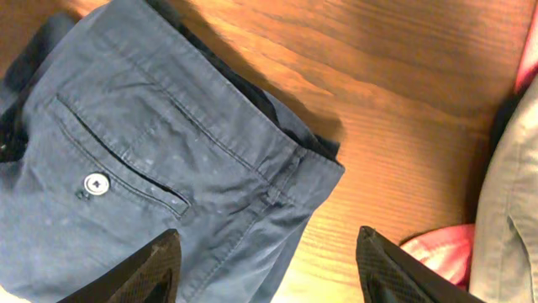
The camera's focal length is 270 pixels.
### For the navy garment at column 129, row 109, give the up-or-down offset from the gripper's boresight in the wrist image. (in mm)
9 up

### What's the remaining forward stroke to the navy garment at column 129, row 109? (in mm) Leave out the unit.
143

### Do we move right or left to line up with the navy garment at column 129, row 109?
left

